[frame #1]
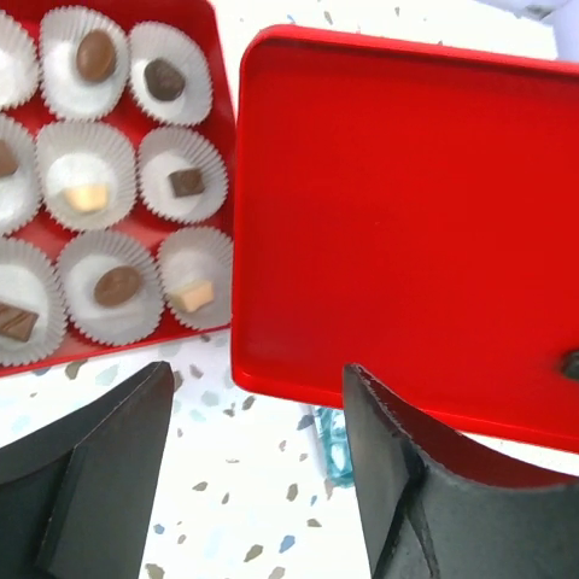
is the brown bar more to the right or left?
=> Left
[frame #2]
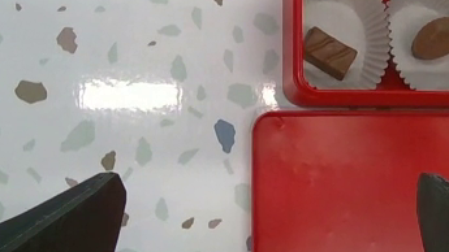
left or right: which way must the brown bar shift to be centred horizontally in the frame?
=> Left
